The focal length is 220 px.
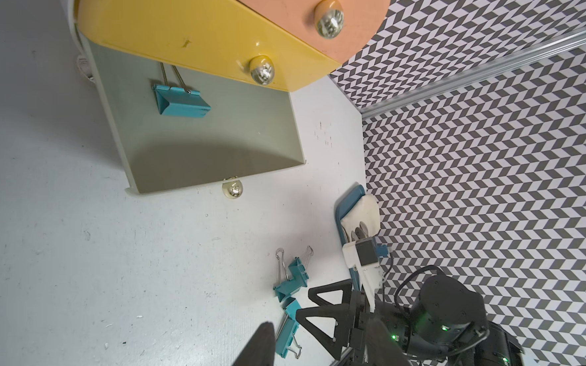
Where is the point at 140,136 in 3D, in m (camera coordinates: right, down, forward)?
(-0.138, -0.038, 0.219)

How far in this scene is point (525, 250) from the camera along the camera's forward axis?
0.570 m

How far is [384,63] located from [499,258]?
64.8cm

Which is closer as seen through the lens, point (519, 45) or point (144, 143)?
point (144, 143)

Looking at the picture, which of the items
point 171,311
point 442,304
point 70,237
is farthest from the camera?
point 171,311

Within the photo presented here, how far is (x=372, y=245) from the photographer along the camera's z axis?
308 mm

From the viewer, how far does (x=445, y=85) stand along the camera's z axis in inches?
28.92

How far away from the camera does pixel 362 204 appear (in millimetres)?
694

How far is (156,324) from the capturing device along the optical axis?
239mm

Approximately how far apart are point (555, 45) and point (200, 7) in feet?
2.987

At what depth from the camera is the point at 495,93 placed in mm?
666

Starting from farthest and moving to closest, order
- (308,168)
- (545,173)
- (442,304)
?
(545,173) > (308,168) > (442,304)

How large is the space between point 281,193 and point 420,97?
0.662 m

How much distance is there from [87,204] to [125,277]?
7.3 cm

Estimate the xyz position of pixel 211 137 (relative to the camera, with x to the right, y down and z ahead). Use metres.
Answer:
(-0.093, -0.048, 0.273)

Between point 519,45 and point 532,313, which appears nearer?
point 532,313

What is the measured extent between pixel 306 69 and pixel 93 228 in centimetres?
26.0

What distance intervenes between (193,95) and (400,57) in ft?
2.074

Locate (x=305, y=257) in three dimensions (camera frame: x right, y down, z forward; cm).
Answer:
(3.0, 15.1, 46.6)

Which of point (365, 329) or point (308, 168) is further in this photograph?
point (308, 168)

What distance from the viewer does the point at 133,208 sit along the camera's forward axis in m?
0.243

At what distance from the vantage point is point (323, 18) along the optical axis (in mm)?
173

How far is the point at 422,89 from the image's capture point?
0.774 m
